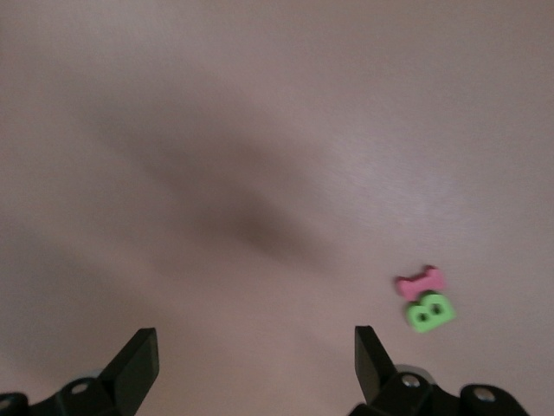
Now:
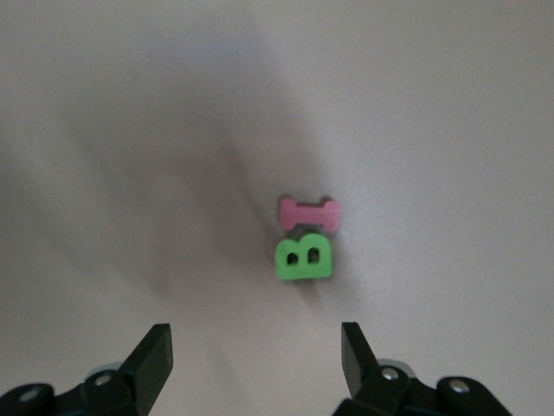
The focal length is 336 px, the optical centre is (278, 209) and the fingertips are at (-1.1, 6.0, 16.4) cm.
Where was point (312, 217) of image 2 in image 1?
[423, 284]
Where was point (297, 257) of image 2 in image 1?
[426, 314]
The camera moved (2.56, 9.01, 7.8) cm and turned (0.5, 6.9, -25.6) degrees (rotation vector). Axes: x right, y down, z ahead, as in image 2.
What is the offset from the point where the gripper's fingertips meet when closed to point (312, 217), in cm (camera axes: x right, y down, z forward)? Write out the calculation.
Same point in image 1: (423, 284)
Lens distortion: small
Without the rotation = (423, 284) rotated by (-0.5, -6.9, 25.6) degrees = (334, 329)
Shift in y = 329 - 217 = 112 px
Pixels from centre = 329 - 209 = 120 px
Depth = (focal length * move down - pixels from centre * move ahead) / shift = (336 * 9.01 - 120 * 7.8) / 112 = (3027.36 - 936) / 112 = 2091.36 / 112 = 18.7 cm
Right of the camera = (x - centre x) * depth / focal length = (312 - 278) * 18.7 / 336 = 1.9 cm
Down from the camera = (y - centre y) * depth / focal length = (217 - 209) * 18.7 / 336 = 0.4 cm
Offset = (right, down, depth) - fingertips = (1.9, 0.4, 18.7) - (-1.1, 6.0, 16.4) = (3.0, -5.6, 2.3) cm
If I closed now, would that point be between the fingertips? no
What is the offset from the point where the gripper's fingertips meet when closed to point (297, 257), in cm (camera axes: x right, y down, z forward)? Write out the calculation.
Same point in image 1: (426, 314)
Lens distortion: small
Without the rotation = (426, 314) rotated by (-0.5, -6.9, 25.6) degrees = (324, 357)
Shift in y = 357 - 257 = 100 px
Pixels from centre = 357 - 209 = 148 px
Depth = (focal length * move down - pixels from centre * move ahead) / shift = (336 * 9.01 - 148 * 7.8) / 100 = (3027.36 - 1154.4) / 100 = 1872.96 / 100 = 18.7 cm
Right of the camera = (x - centre x) * depth / focal length = (297 - 278) * 18.7 / 336 = 1.1 cm
Down from the camera = (y - centre y) * depth / focal length = (257 - 209) * 18.7 / 336 = 2.7 cm
Offset = (right, down, depth) - fingertips = (1.1, 2.7, 18.7) - (-1.1, 6.0, 16.4) = (2.2, -3.3, 2.3) cm
If I closed now, would that point be between the fingertips? no
